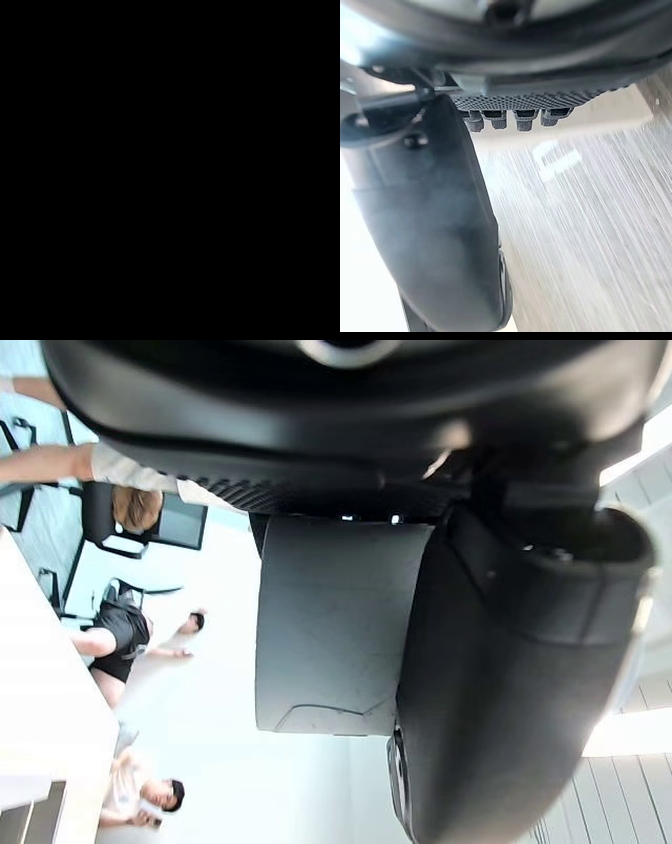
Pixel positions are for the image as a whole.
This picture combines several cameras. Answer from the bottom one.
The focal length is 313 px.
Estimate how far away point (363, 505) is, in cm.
7.7
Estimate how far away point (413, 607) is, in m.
0.07
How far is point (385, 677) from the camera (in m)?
0.08
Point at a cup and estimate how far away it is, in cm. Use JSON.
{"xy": [336, 623], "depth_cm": 7.6}
